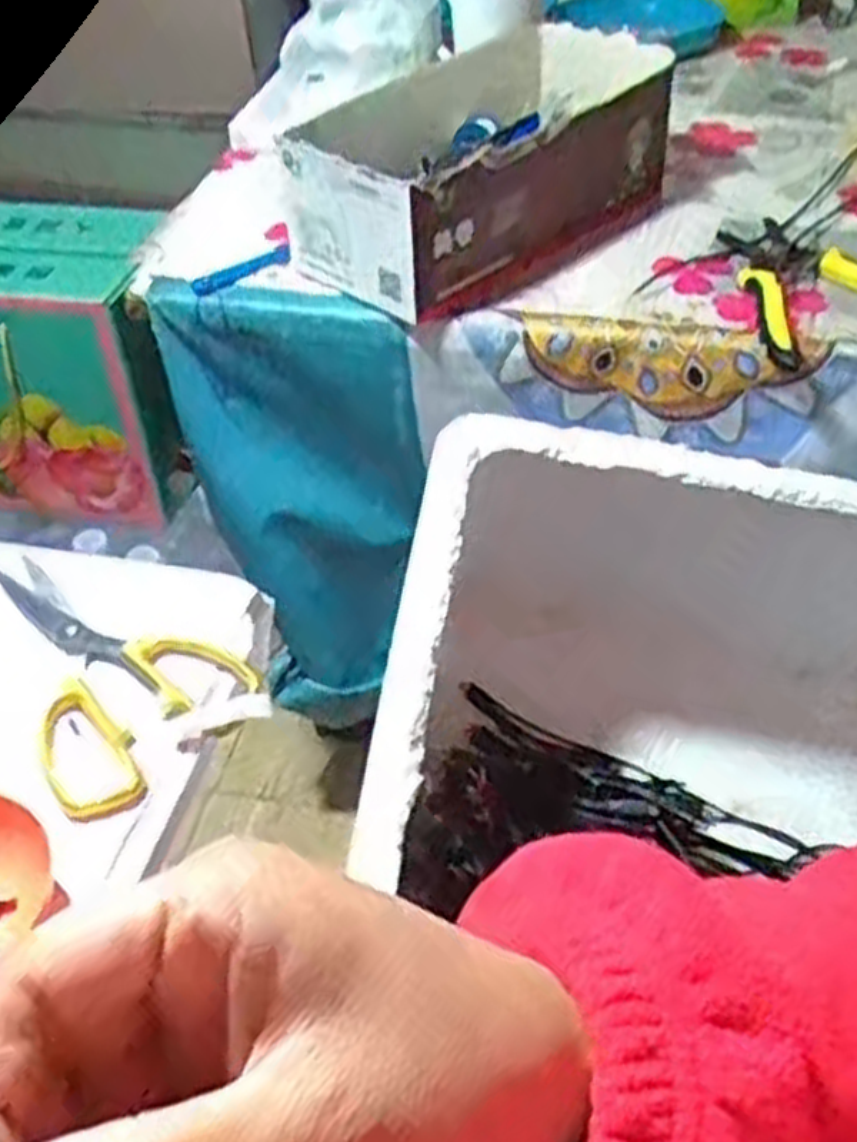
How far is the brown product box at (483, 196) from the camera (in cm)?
75.8
